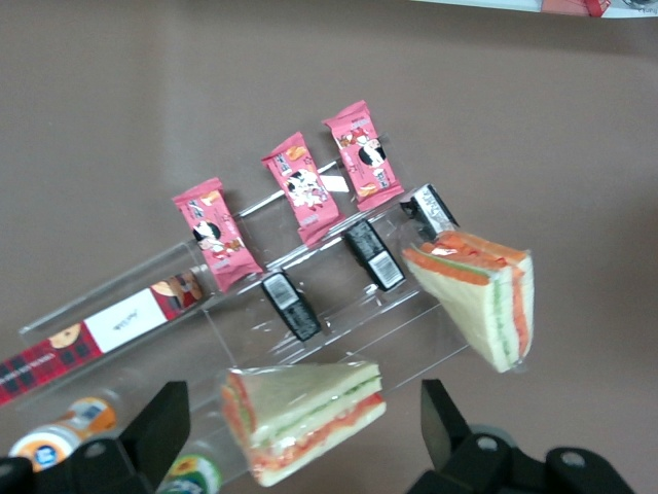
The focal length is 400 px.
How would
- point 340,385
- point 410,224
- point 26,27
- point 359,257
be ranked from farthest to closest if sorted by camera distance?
point 26,27 > point 410,224 > point 359,257 > point 340,385

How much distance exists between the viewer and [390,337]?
532 millimetres

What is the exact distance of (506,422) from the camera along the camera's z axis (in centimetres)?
54.2

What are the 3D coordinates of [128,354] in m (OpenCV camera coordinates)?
(-0.267, 0.139, 0.511)

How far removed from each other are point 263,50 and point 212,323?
14.36 inches

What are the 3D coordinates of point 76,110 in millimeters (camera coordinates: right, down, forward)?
(-333, -177, 508)

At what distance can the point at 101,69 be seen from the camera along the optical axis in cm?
50.9

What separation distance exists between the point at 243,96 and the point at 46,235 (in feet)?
1.02

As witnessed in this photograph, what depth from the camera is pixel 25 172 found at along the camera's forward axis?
19.91 inches

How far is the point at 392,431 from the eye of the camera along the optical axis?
0.53 m

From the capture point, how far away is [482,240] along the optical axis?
1.062ft

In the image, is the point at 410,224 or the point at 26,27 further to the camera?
the point at 26,27

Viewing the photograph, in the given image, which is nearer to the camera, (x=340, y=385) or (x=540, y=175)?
(x=340, y=385)

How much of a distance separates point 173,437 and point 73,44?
0.58m

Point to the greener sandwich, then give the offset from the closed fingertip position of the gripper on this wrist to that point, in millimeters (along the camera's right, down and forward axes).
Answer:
(304, 417), offset (-12, 75, 144)

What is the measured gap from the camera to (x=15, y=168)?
1.657ft

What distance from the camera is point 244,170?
0.52 metres

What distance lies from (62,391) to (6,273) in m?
0.17

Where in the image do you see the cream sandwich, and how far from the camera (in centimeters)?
(478,293), 28.5 centimeters
